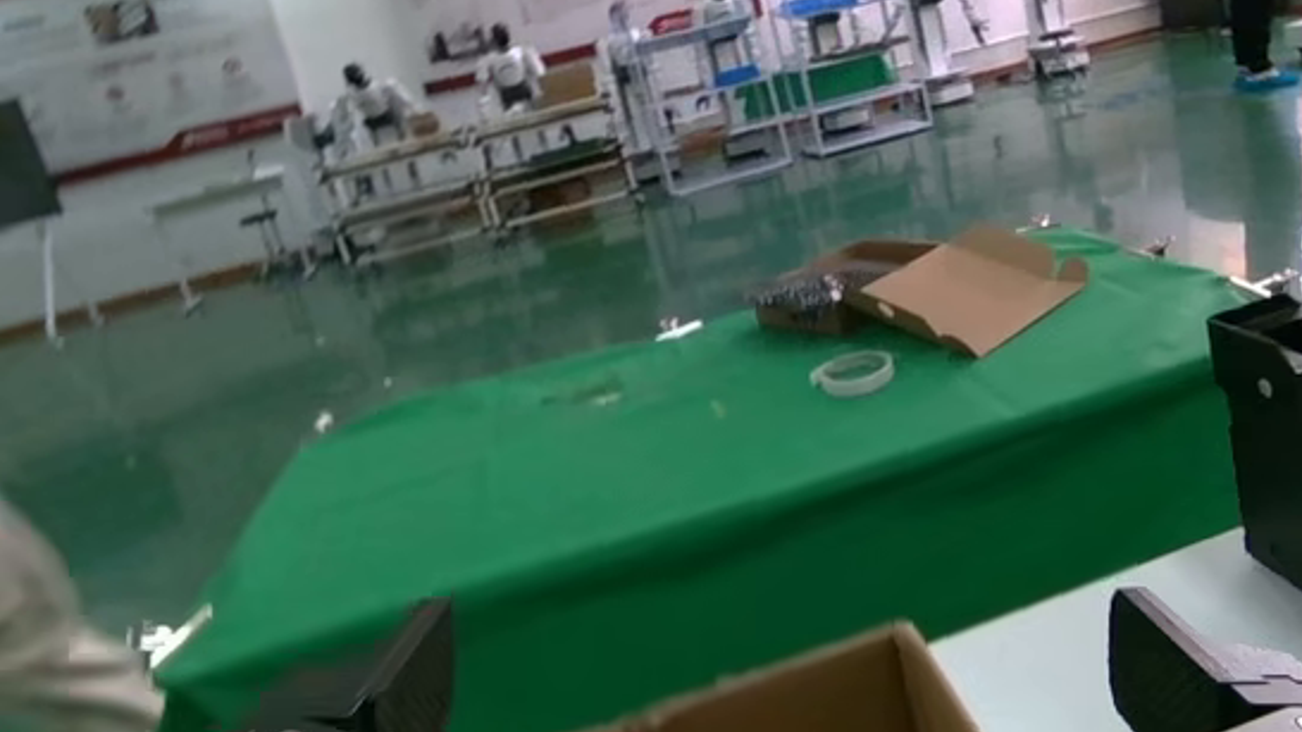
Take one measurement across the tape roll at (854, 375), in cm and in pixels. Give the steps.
Physical size: about 9.2 cm
Edge pixels: (814, 383), (894, 367)
Size in the image = sqrt((894 - 814)^2 + (383 - 367)^2) = 82 px
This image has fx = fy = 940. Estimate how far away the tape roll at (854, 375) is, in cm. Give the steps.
Depth = focal length * physical size / size in the image = 940 * 9.2 / 82 = 105.5 cm
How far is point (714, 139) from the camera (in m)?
7.03
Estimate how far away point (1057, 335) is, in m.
1.06
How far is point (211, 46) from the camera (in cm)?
687.7
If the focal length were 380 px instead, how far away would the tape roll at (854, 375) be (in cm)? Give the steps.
Depth = focal length * physical size / size in the image = 380 * 9.2 / 82 = 42.6 cm
